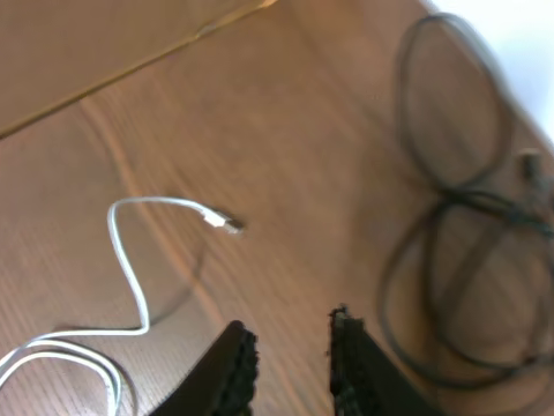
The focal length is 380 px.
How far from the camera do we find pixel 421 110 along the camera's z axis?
353mm

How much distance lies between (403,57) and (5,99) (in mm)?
364

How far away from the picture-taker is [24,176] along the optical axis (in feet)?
1.031

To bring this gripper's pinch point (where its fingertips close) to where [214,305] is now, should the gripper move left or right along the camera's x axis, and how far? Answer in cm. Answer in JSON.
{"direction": "left", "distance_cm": 5.2}

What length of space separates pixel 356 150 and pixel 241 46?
148 millimetres

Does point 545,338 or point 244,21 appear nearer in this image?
point 545,338

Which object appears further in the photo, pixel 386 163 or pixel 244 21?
pixel 244 21

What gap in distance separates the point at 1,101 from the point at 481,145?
43.0 centimetres

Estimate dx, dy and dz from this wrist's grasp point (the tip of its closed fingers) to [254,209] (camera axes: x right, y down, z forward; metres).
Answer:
(-0.022, -0.032, 0.223)

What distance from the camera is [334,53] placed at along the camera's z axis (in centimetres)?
36.3

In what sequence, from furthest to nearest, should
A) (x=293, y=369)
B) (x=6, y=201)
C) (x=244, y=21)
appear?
(x=244, y=21) → (x=6, y=201) → (x=293, y=369)

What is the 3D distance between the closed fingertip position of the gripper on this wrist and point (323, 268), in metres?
0.217

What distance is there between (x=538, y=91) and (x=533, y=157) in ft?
0.199

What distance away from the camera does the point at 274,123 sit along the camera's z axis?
0.340 metres

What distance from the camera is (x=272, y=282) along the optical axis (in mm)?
304

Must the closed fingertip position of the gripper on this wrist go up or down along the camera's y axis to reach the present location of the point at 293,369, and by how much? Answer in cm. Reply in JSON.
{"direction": "down", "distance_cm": 9.0}

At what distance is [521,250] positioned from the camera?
1.060 ft

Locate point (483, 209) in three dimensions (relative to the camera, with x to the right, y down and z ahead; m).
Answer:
(0.187, 0.002, 0.331)

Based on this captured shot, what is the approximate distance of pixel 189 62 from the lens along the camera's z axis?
1.151 feet

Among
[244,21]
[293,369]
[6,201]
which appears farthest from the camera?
[244,21]

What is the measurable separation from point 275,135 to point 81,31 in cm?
19.8

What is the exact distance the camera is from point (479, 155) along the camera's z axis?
13.55 inches

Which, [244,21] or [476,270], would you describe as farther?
[244,21]

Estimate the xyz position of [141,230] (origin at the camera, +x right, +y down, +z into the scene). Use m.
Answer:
(-0.110, 0.018, 0.308)

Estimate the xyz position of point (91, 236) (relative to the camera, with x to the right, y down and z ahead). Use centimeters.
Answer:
(-14.8, 2.3, 30.5)

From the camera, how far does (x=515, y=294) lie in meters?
0.312

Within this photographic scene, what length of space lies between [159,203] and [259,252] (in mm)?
92
